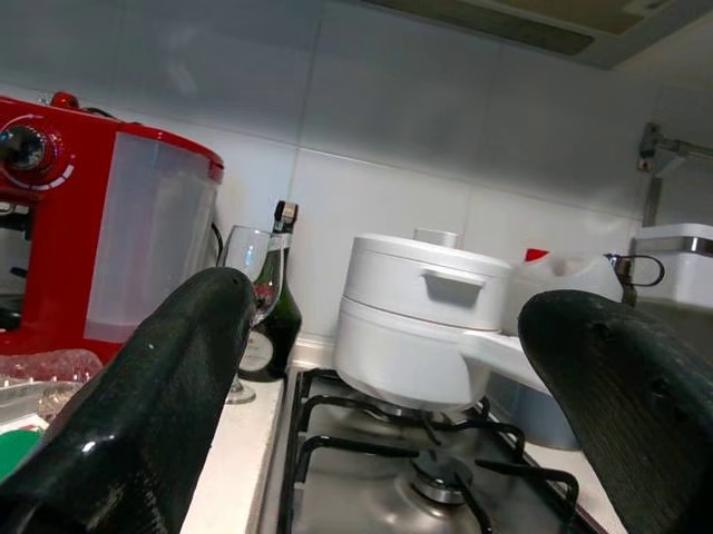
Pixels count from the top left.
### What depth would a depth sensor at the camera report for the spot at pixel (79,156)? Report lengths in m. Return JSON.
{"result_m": 0.446}

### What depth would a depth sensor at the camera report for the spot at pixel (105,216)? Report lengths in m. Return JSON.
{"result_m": 0.452}

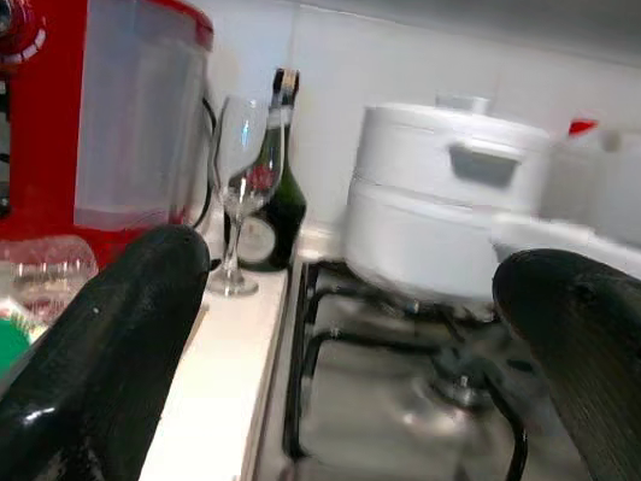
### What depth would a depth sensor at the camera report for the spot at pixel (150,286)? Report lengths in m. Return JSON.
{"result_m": 0.074}

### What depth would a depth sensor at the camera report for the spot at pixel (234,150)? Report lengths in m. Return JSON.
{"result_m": 0.479}

